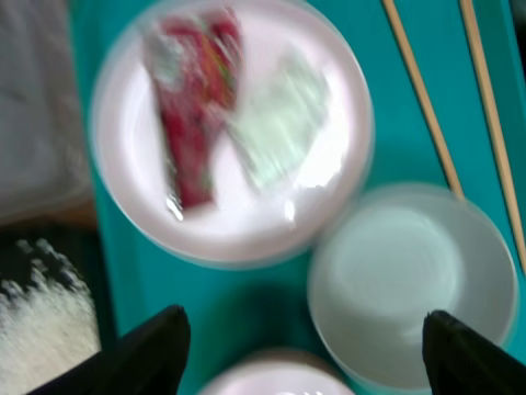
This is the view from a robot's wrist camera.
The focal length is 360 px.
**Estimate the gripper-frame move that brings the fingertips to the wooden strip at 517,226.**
5.8 inches right / 2.1 inches down / 5.7 inches forward.

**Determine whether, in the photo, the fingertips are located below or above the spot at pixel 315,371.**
Above.

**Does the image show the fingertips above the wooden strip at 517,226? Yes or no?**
No.

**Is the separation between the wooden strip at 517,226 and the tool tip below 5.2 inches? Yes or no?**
No.

